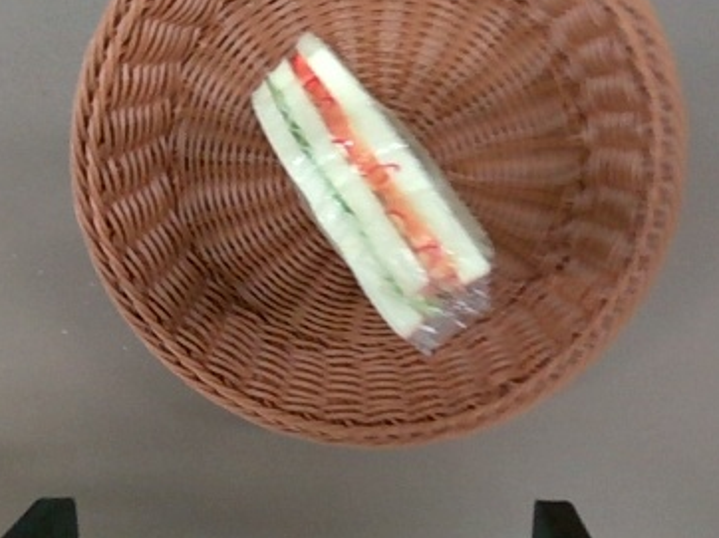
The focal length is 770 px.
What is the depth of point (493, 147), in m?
0.40
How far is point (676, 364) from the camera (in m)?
0.47
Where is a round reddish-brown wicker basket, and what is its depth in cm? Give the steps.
Location: (157, 76)
Edge pixels: (72, 144), (684, 144)
Apparent span = 684 - 72 = 612 px
True span ≈ 28.6 cm
Distance = focal length × true span / apparent span = 770 × 28.6 / 612 = 36.0 cm
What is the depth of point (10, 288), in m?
0.44
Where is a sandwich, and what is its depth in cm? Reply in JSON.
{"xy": [372, 189], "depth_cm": 32.7}
